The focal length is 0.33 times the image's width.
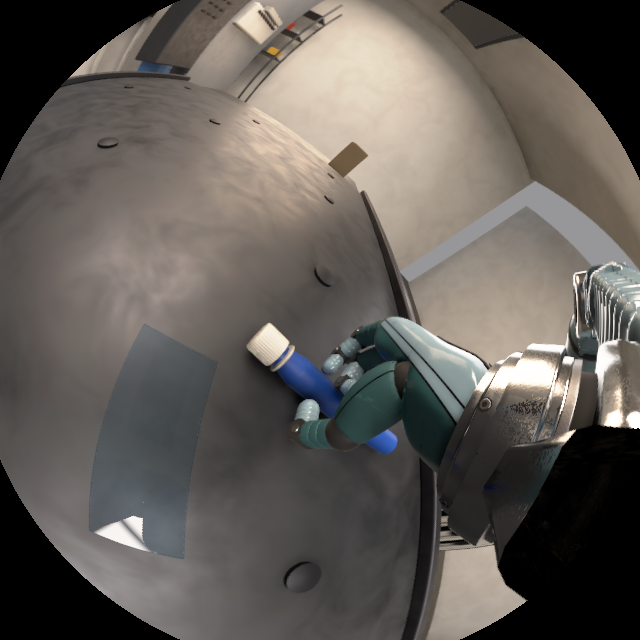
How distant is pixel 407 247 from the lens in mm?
3114

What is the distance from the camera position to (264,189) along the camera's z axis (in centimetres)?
24.6

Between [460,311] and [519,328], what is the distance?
112.6 cm

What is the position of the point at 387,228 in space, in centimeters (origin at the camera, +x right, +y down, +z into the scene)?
(103.1, -139.8, 289.6)

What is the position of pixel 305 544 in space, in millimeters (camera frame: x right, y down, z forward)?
(-9, 145, 80)

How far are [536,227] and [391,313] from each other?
4.575 metres

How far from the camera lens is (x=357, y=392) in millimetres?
80

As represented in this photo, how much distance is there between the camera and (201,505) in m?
0.064

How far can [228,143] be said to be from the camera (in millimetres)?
247

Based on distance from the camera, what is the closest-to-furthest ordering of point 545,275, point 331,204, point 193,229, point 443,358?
1. point 443,358
2. point 193,229
3. point 331,204
4. point 545,275

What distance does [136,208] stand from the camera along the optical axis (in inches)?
4.06

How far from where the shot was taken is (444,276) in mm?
3627

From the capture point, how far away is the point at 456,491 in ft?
0.102

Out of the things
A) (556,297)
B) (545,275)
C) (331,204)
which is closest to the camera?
(331,204)

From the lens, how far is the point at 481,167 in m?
1.809

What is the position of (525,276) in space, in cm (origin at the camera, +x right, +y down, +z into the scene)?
(332.1, -70.3, 219.0)

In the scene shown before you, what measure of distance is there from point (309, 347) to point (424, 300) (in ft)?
13.804

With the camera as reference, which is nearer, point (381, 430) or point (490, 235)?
point (381, 430)

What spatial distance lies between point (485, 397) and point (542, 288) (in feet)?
12.642

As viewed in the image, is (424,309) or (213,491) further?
(424,309)

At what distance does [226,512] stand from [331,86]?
310.9 cm

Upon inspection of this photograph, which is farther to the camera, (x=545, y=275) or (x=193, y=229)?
(x=545, y=275)

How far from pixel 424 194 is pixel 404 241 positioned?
85.7 cm
